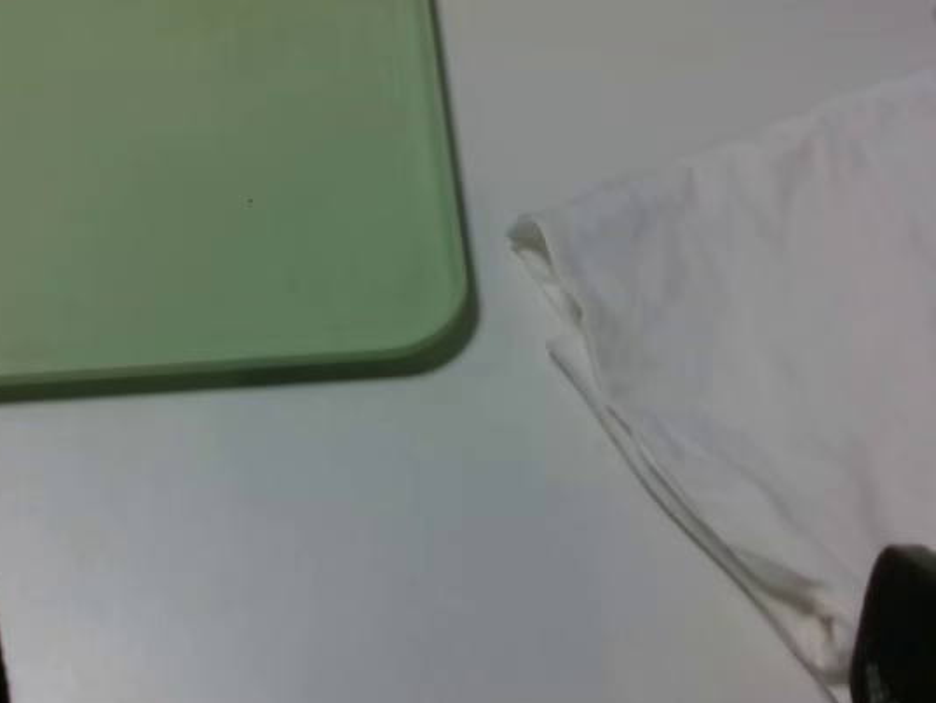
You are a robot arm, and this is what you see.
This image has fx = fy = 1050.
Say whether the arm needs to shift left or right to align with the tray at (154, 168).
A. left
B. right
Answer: A
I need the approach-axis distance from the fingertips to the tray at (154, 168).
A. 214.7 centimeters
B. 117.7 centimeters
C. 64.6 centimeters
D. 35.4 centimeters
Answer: D
